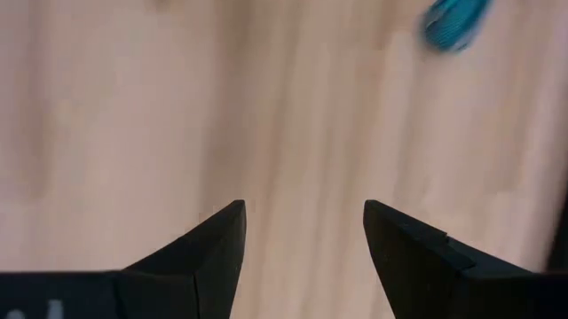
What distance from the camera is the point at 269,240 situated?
0.720ft

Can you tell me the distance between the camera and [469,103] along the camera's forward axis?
0.682 ft

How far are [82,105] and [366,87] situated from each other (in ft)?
0.653

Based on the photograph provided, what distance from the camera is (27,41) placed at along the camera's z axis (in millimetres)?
191

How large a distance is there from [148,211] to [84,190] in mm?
48

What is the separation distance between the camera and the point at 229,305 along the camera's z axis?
84mm

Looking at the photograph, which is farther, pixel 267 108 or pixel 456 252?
pixel 267 108

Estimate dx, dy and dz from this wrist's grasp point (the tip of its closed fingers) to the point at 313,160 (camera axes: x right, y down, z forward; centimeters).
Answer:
(1.2, -1.9, 10.1)

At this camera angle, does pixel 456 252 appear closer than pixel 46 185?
Yes

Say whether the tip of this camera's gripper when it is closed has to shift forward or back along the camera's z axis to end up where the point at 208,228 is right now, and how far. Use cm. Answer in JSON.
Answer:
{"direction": "back", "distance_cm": 3.0}

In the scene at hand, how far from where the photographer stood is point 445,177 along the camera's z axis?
0.217 metres

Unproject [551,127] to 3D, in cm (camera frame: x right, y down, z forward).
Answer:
(20.1, -2.6, 21.3)

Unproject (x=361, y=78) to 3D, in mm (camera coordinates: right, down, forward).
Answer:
(56, -59, 203)

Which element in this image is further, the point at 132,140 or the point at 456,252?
the point at 132,140

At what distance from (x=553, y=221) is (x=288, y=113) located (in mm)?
226

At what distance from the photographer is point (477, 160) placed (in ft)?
0.707

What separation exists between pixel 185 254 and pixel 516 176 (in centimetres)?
25.4

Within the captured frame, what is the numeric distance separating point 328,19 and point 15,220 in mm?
268

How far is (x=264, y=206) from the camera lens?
215 millimetres

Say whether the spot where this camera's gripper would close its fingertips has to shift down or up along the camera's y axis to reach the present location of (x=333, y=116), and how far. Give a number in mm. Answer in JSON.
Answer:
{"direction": "up", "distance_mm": 51}

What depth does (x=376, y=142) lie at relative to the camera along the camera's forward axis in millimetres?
210

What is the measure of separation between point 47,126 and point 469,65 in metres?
0.302

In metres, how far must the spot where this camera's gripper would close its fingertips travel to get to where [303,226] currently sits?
0.114

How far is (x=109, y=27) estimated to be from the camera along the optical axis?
0.192 metres

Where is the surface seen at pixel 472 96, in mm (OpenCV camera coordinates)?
(138, -48, 207)
